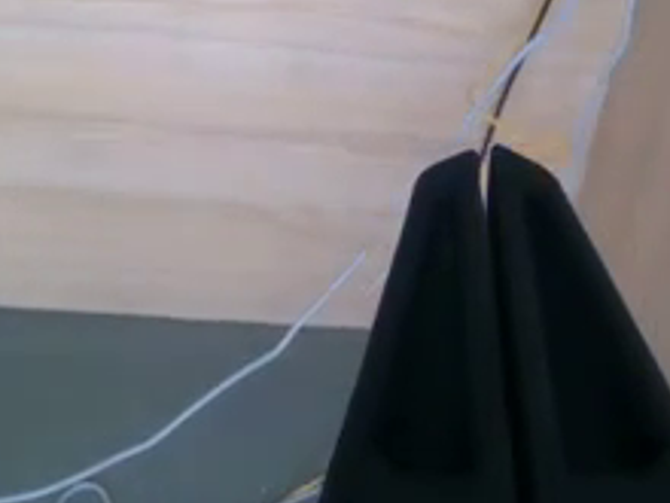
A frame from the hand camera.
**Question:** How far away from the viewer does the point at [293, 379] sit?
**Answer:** approx. 123.7 centimetres

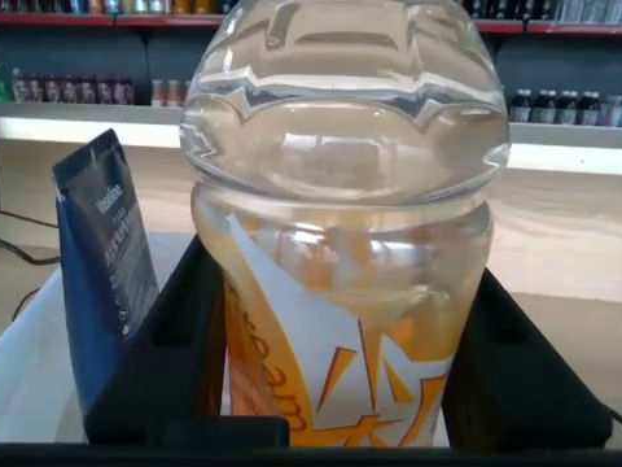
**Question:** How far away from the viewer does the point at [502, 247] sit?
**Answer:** approx. 46.3 centimetres

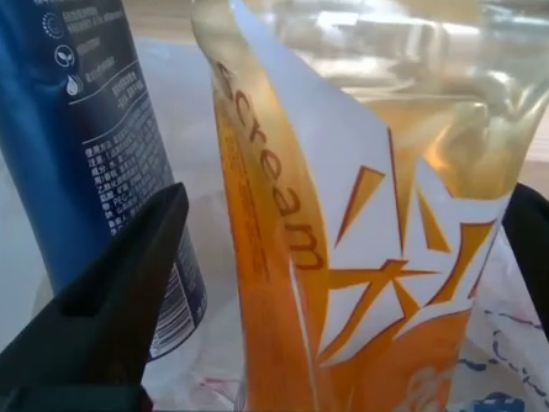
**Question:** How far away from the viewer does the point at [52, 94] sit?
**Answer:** approx. 10.3 centimetres

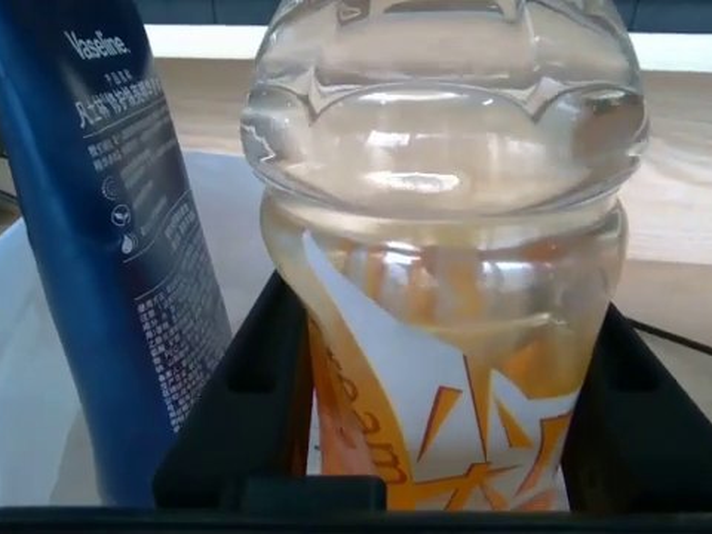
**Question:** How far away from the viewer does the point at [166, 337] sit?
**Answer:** approx. 13.8 centimetres

